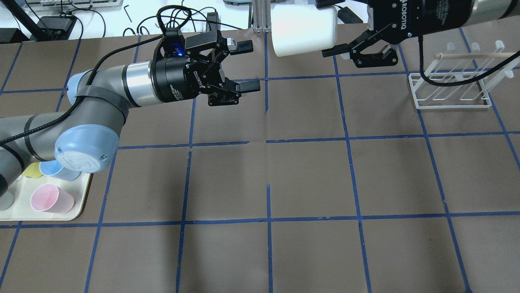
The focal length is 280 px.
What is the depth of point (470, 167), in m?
0.818
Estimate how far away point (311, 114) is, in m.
0.911
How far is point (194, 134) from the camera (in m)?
0.909
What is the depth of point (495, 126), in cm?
86.5
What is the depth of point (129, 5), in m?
1.291
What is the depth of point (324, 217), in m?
0.778
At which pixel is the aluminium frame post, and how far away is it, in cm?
(261, 9), 97.3 cm
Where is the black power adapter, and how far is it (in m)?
(346, 15), 1.157 m
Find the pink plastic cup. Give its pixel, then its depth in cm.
(47, 197), 80.7 cm
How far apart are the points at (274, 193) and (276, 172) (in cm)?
6.3
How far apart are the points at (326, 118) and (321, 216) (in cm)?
31.0
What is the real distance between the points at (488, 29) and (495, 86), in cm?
27.3
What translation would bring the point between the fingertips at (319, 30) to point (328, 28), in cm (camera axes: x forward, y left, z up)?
-1.9, -0.7, -0.6
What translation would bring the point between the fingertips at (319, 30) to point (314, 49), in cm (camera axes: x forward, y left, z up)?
0.3, 0.8, -2.6
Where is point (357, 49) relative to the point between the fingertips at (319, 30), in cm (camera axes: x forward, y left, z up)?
-0.1, -5.4, -2.8
